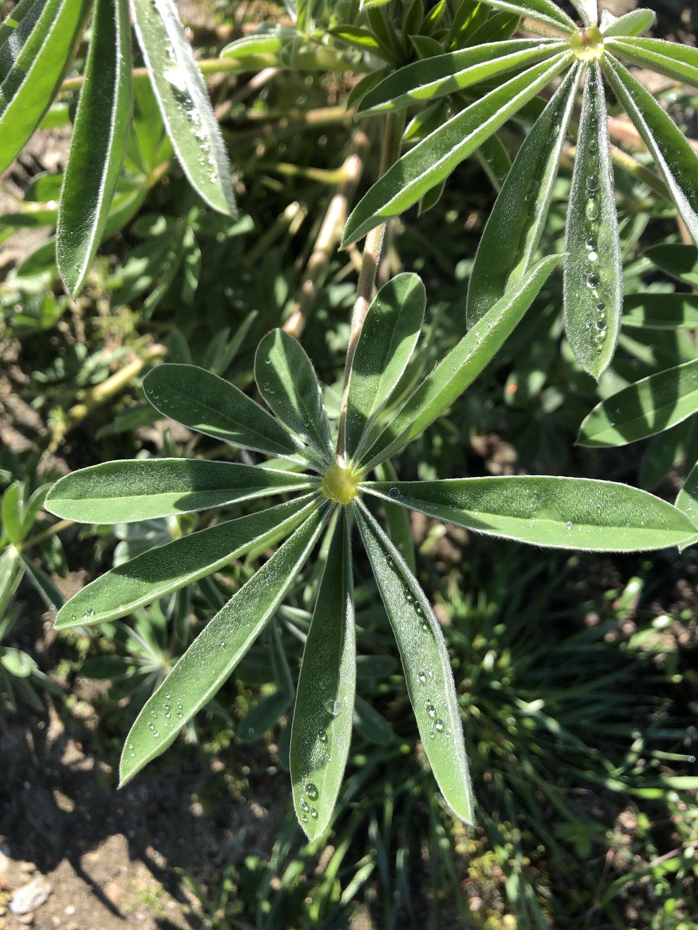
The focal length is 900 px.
Quick check: width of the shaded leaf located at (162, 488), in millimeters? Number only.

9

Any idea how wide the green leaflet located at (326, 691) is, in millimeters? Number only.

8

Can you tell how far the green leaflet located at (326, 691) is from the camera, in millimeters? Number only.

132

How far from the shaded leaf located at (162, 488) is the green leaflet located at (326, 691), in millimeters? Number only.

40

real length of the shaded leaf located at (162, 488), in millimeters? Number only.

41

